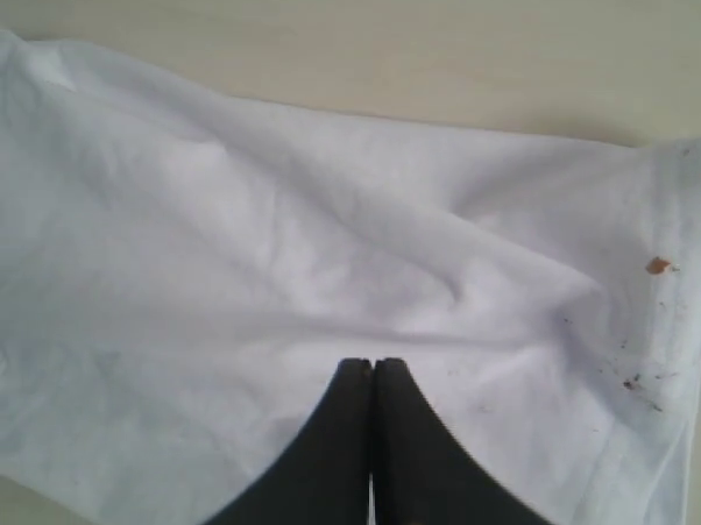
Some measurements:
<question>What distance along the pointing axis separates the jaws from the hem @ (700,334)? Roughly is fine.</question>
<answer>Around 9 cm to go.</answer>
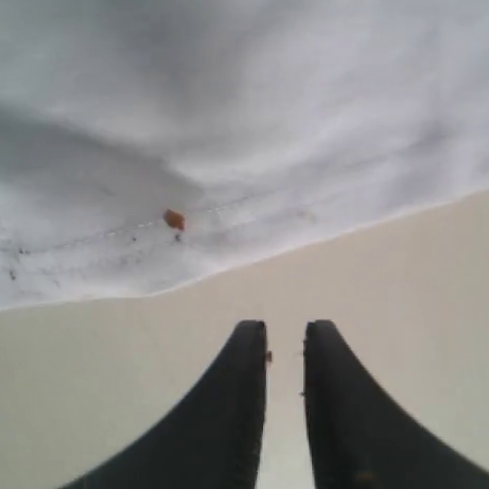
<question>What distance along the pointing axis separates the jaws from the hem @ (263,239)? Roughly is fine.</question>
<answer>Around 5 cm to go.</answer>
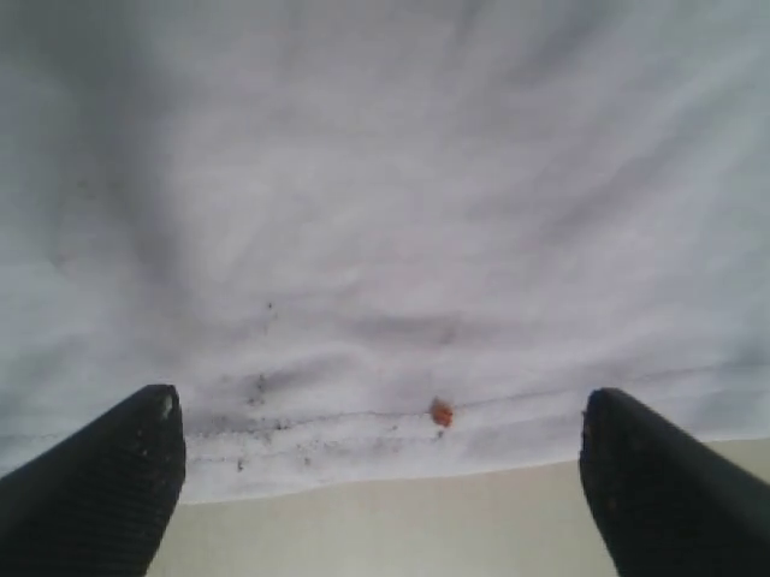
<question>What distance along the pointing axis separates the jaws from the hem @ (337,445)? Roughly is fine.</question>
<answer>Around 3 cm to go.</answer>
